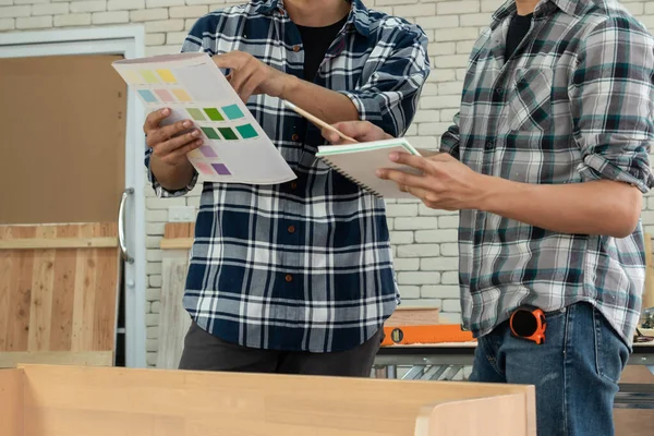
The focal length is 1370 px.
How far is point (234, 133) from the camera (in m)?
2.453
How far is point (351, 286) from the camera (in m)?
2.571
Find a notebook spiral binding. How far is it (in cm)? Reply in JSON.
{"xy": [350, 177], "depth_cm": 242.5}
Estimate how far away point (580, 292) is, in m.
2.210
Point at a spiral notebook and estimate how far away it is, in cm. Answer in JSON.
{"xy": [368, 164], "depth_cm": 229.1}
